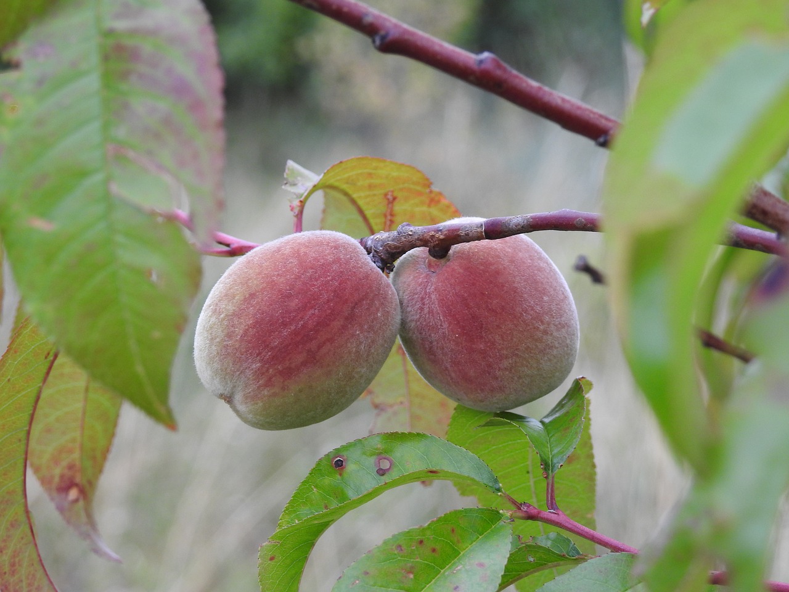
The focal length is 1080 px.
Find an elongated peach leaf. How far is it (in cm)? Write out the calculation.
Location: (73, 444)
Opposite edges: (65, 356), (95, 552)
Apparent size = sqrt((95 - 65)^2 + (552 - 356)^2) = 198 px
True size: about 5.1 cm
Depth = focal length * true size / apparent size = 1080 * 5.1 / 198 = 27.8 cm
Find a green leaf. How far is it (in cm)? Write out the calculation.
Location: (366, 216)
Opposite edges: (361, 156), (418, 428)
Apparent size = sqrt((418 - 361)^2 + (428 - 156)^2) = 278 px
True size: about 8.0 cm
Depth = focal length * true size / apparent size = 1080 * 8.0 / 278 = 31.1 cm
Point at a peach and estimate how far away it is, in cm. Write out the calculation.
Location: (296, 330)
Opposite edges: (217, 396), (374, 265)
Apparent size = sqrt((374 - 217)^2 + (396 - 265)^2) = 204 px
True size: about 4.7 cm
Depth = focal length * true size / apparent size = 1080 * 4.7 / 204 = 24.9 cm
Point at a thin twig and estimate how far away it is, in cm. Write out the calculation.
Location: (569, 526)
Opposite edges: (508, 496), (637, 552)
Apparent size = sqrt((637 - 508)^2 + (552 - 496)^2) = 141 px
True size: about 3.1 cm
Depth = focal length * true size / apparent size = 1080 * 3.1 / 141 = 23.7 cm
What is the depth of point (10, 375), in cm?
25.4
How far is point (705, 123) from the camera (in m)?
0.150
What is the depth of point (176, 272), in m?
0.180
